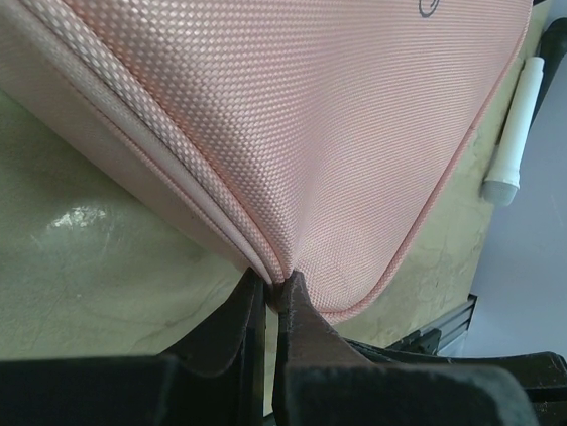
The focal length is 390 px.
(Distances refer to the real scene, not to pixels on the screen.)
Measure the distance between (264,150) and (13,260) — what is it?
11.6 centimetres

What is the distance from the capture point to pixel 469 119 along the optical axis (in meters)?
0.208

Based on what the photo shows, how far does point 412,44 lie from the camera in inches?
6.21

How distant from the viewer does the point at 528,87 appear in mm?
578

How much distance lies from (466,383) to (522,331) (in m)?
0.814

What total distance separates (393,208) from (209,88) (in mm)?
113

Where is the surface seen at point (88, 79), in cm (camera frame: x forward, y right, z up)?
(8.0, -3.9, 2.7)

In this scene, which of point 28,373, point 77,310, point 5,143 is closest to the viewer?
point 28,373

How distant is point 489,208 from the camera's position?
0.672 m

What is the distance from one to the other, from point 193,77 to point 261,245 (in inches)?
2.02

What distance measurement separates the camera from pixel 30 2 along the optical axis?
7.1 cm

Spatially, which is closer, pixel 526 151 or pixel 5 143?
pixel 5 143

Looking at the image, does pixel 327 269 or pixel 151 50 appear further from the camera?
pixel 327 269

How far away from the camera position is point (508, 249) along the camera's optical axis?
701 mm

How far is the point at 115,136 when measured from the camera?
9.2 centimetres

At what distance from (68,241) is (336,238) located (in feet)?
0.367

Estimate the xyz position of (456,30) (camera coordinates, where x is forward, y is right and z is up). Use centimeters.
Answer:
(17.7, 8.0, 8.4)

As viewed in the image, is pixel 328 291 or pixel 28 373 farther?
pixel 328 291

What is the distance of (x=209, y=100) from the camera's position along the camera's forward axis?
0.092 metres

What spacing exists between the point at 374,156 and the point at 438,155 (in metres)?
0.053

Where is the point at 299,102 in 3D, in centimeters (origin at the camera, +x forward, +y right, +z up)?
(11.5, 0.5, 3.2)

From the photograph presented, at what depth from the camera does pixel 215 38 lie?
0.299 ft

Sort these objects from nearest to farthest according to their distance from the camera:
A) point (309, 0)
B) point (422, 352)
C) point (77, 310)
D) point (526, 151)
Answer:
1. point (309, 0)
2. point (77, 310)
3. point (422, 352)
4. point (526, 151)
